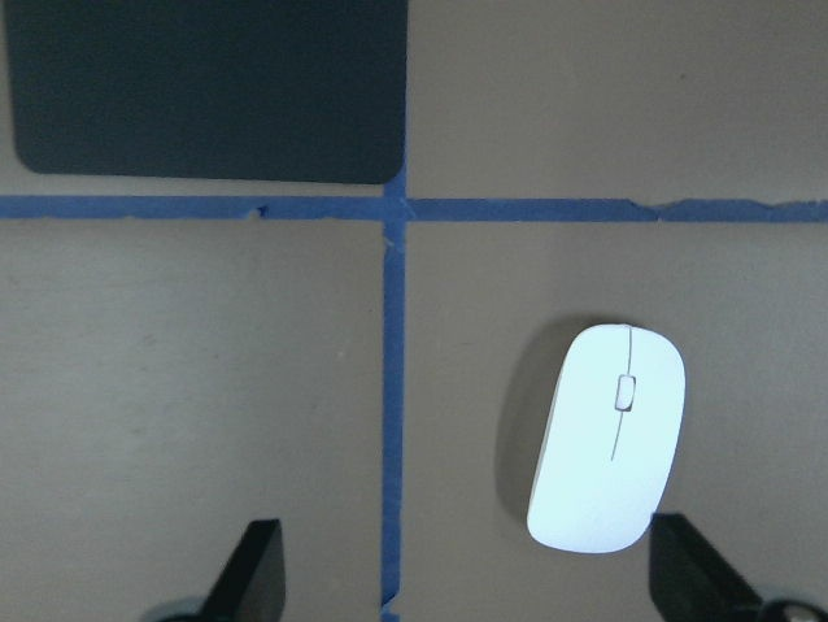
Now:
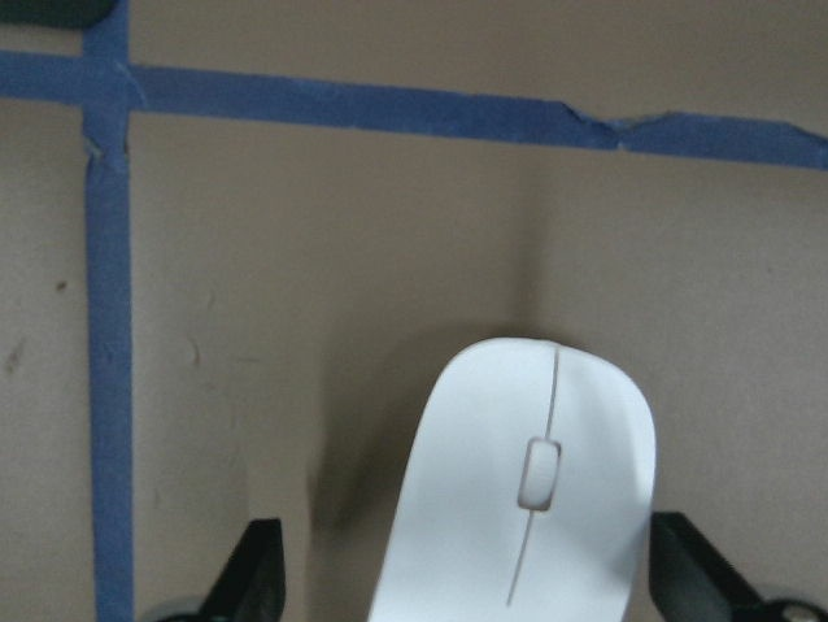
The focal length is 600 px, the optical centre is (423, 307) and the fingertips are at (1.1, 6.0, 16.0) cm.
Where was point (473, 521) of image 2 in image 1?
[594, 419]
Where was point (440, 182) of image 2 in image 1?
[565, 245]
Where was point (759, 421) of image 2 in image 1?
[744, 360]
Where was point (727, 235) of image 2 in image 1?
[719, 261]
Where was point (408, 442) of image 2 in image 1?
[551, 379]
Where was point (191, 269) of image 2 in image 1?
[436, 299]
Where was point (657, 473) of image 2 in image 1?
[687, 391]
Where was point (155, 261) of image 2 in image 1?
[417, 297]
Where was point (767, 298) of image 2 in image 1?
[744, 293]
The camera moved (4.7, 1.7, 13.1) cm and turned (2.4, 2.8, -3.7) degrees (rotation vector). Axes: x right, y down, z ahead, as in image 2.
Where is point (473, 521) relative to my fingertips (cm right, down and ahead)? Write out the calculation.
Match in image 1: (594, 419)
Lens distortion: small
Without the rotation = (594, 419) rotated by (-2.4, -2.8, 3.7) degrees = (556, 454)
Shift in x = 556 - 473 = 83 px
Pixels from centre = 556 - 423 = 133 px
Depth = (focal length × move right - pixels from centre × move ahead) / shift = (600 × 4.7 - 133 × 13.1) / 83 = (2820 - 1742.3) / 83 = 1077.7 / 83 = 13.0 cm
Right of the camera = (x - centre x) × depth / focal length = (473 - 423) × 13.0 / 600 = 1.1 cm
Down from the camera = (y - centre y) × depth / focal length = (521 - 307) × 13.0 / 600 = 4.6 cm
Offset = (right, down, depth) - fingertips = (1.1, 4.6, 13.0) - (1.1, 6.0, 16.0) = (0.0, -1.4, -3.0) cm
Would the fingertips close on that exact spot? maybe
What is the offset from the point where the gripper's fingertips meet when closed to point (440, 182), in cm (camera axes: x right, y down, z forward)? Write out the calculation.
Match in image 1: (565, 245)
Lens distortion: small
Without the rotation = (565, 245) rotated by (-2.4, -2.8, 3.7) degrees = (537, 279)
Shift in x = 537 - 440 = 97 px
Pixels from centre = 537 - 423 = 114 px
Depth = (focal length × move right - pixels from centre × move ahead) / shift = (600 × 4.7 - 114 × 13.1) / 97 = (2820 - 1493.4) / 97 = 1326.6 / 97 = 13.7 cm
Right of the camera = (x - centre x) × depth / focal length = (440 - 423) × 13.7 / 600 = 0.4 cm
Down from the camera = (y - centre y) × depth / focal length = (182 - 307) × 13.7 / 600 = -2.9 cm
Offset = (right, down, depth) - fingertips = (0.4, -2.9, 13.7) - (1.1, 6.0, 16.0) = (-0.7, -8.9, -2.3) cm
Would the fingertips close on that exact spot? no
